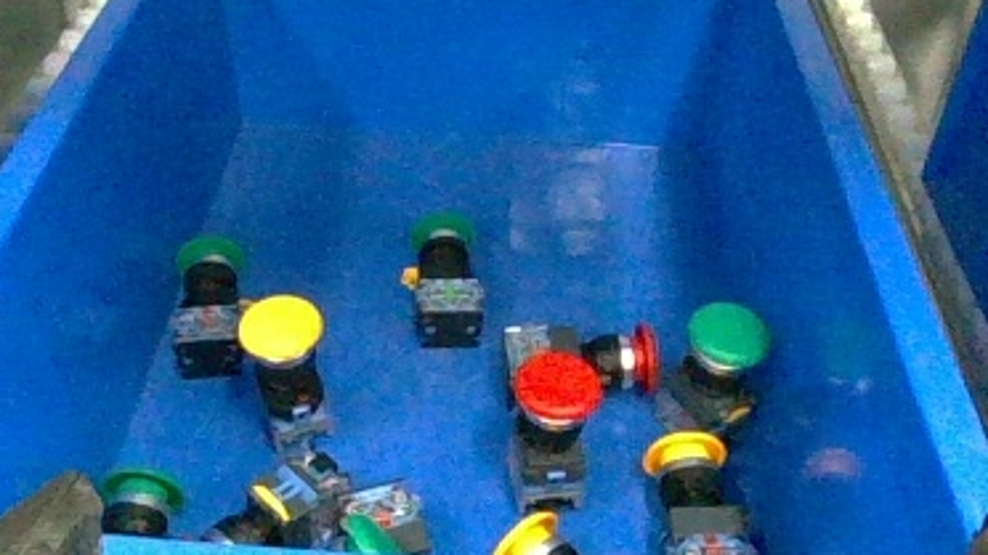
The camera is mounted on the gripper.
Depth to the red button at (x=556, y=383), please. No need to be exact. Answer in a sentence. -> Along the camera's viewing axis, the red button at (x=556, y=383) is 49 cm out.
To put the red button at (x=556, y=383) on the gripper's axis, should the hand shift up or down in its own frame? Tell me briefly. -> Go down.
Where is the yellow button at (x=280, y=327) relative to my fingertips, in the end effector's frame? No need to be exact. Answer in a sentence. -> You'd move 8 cm to the left, 20 cm down and 36 cm forward.
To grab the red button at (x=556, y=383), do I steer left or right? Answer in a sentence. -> To center on the red button at (x=556, y=383), the arm must translate right.
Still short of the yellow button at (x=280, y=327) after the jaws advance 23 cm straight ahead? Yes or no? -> yes
